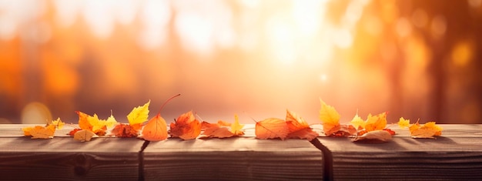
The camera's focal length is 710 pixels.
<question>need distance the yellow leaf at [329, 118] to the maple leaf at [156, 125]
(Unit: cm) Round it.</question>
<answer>roughly 32 cm</answer>
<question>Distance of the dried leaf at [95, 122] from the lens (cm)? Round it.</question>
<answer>roughly 134 cm</answer>
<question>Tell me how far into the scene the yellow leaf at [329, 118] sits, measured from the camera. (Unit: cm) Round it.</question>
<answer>roughly 131 cm</answer>
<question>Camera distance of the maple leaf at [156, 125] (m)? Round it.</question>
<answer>roughly 1.27 m</answer>
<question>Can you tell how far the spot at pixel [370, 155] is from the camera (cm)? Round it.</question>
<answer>roughly 113 cm</answer>
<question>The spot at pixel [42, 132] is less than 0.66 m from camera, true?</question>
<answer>no</answer>
